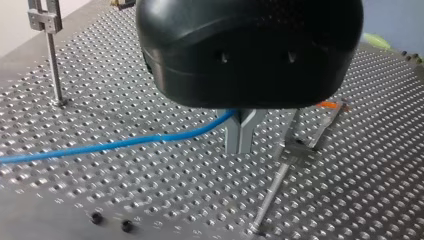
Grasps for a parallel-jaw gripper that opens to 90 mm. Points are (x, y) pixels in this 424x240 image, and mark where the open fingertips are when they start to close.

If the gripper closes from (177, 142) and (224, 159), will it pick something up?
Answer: Yes

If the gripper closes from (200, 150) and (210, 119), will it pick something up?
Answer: No

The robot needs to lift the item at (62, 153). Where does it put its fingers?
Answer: [[136, 166], [153, 134]]

